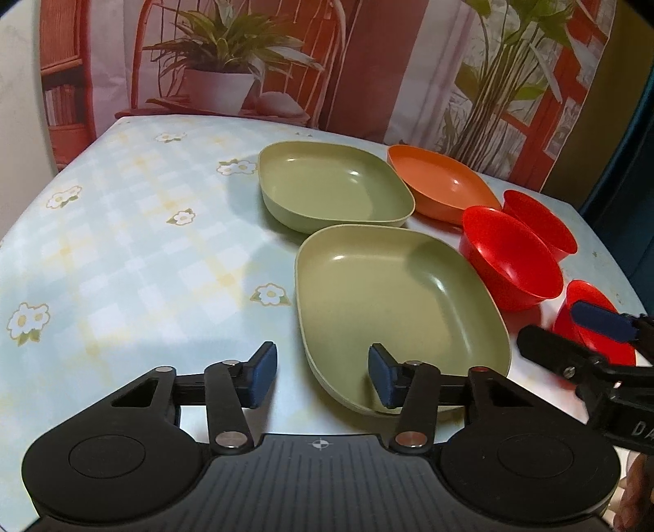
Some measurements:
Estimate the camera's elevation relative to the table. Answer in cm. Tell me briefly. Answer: The lens's height over the table is 17.5 cm.
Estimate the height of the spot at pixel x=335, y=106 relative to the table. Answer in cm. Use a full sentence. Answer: Relative to the table, the height of the spot at pixel x=335, y=106 is 1.5 cm.
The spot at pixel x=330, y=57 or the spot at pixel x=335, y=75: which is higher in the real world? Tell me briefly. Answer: The one that's higher is the spot at pixel x=330, y=57.
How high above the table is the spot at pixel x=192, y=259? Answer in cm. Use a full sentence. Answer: Measured up from the table, the spot at pixel x=192, y=259 is at 0.0 cm.
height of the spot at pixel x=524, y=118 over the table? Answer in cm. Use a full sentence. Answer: Measured up from the table, the spot at pixel x=524, y=118 is at 12.4 cm.
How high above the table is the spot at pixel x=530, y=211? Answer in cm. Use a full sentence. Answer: Relative to the table, the height of the spot at pixel x=530, y=211 is 4.0 cm.
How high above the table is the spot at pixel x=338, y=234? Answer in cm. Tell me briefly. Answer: The spot at pixel x=338, y=234 is 2.7 cm above the table.
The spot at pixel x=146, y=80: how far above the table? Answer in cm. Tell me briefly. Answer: The spot at pixel x=146, y=80 is 4.1 cm above the table.
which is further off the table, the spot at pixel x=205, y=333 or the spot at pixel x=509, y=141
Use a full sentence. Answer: Of the spot at pixel x=205, y=333 and the spot at pixel x=509, y=141, the spot at pixel x=509, y=141 is higher.
